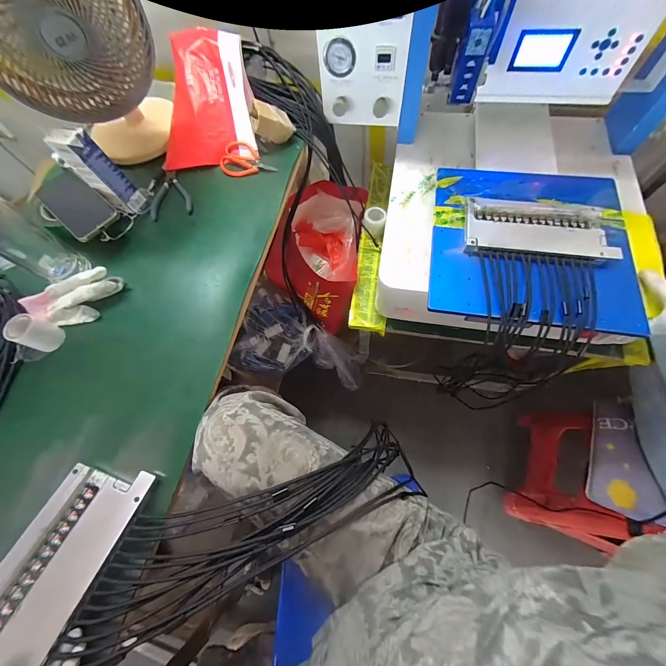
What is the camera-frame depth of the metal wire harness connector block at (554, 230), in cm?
46.5
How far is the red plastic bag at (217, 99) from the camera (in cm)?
56.9
